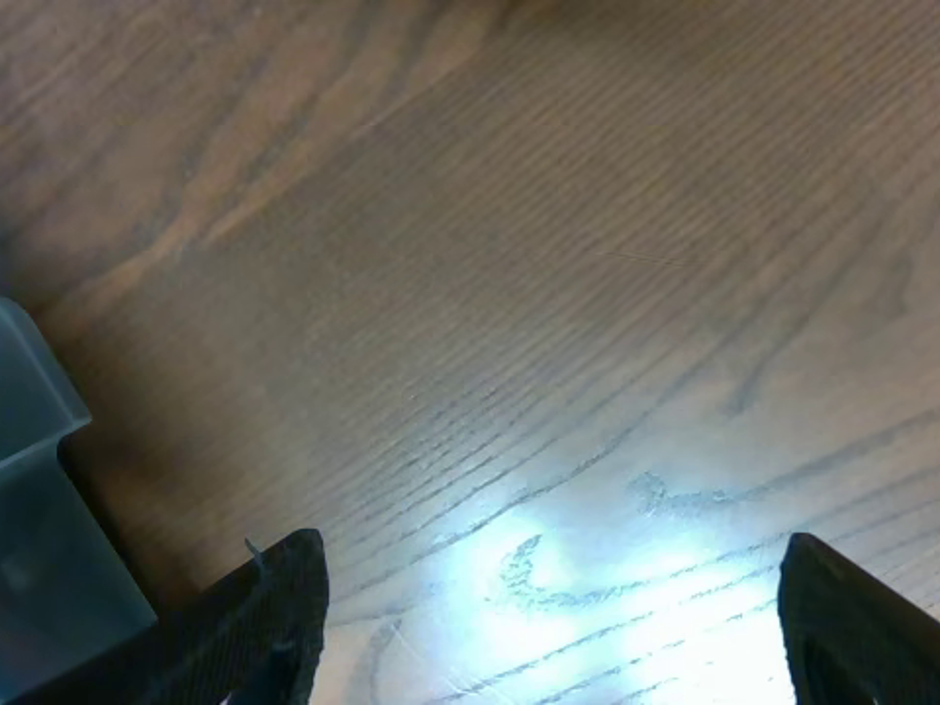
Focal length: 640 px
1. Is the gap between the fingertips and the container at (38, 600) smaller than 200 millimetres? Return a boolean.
false
